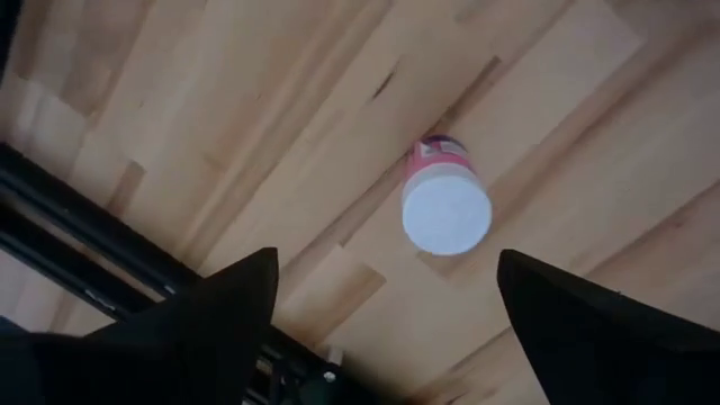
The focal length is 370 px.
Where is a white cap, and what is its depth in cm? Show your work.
Pixel: (446, 201)
Endpoints: (447, 163), (447, 254)
Size in pixels = 254 - 163 = 91 px
Actual size ≈ 4.0 cm
Distance = focal length × actual size / size in pixels = 370 × 4.0 / 91 = 16.3 cm
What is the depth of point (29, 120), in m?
0.25
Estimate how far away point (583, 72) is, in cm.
19.4
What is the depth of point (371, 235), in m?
0.25
